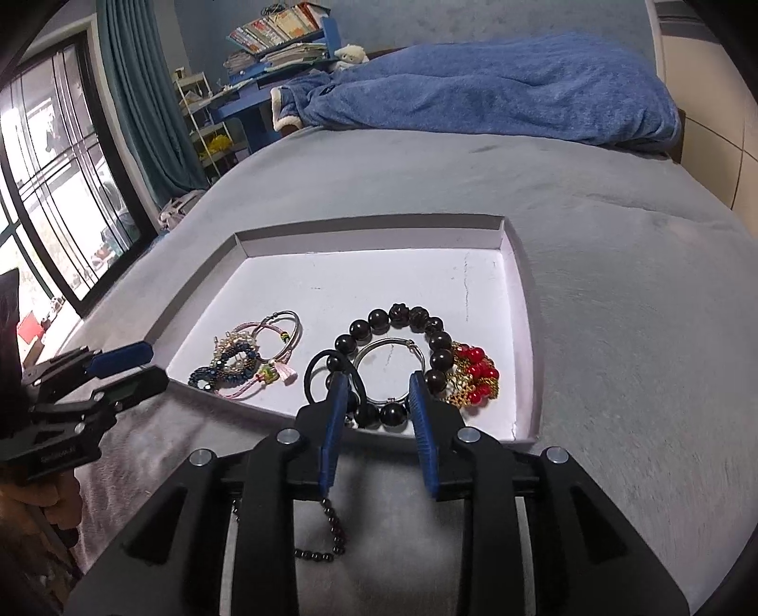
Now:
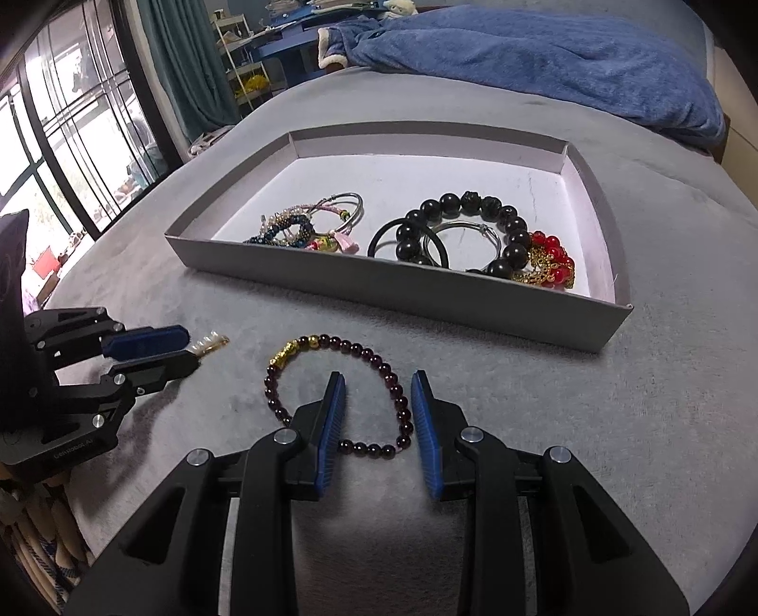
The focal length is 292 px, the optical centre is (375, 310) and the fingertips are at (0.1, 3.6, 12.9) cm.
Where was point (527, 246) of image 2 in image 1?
[447, 367]
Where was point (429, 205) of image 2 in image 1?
[358, 327]
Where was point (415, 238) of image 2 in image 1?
[341, 371]
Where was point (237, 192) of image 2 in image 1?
[193, 305]
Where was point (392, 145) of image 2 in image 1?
[330, 244]
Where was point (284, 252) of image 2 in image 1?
[228, 401]
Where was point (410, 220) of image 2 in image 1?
[337, 349]
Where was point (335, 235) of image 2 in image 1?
[275, 365]
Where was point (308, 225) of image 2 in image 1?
[252, 353]
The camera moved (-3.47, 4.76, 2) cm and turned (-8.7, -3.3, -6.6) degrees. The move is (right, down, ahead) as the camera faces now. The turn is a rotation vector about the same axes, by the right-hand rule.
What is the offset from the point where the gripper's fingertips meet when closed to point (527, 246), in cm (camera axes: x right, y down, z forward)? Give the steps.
Same point in image 1: (447, 367)
Lens distortion: too large to triangulate
Depth ≈ 14.3 cm
Right of the camera ≈ 8.4 cm
Down from the camera ≈ -3.6 cm
From the fingertips = (right, down, depth) − fingertips = (8.4, -3.6, 14.3) − (0.1, 3.6, 12.9) = (8.3, -7.2, 1.4) cm
Between the fingers? no
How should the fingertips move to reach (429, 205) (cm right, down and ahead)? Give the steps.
Same point in image 1: (358, 327)
Lens distortion: too large to triangulate
Depth ≈ 17.6 cm
Right of the camera ≈ 3.5 cm
Down from the camera ≈ -6.7 cm
From the fingertips = (right, down, depth) − fingertips = (3.5, -6.7, 17.6) − (0.1, 3.6, 12.9) = (3.4, -10.3, 4.7) cm
Between the fingers? no
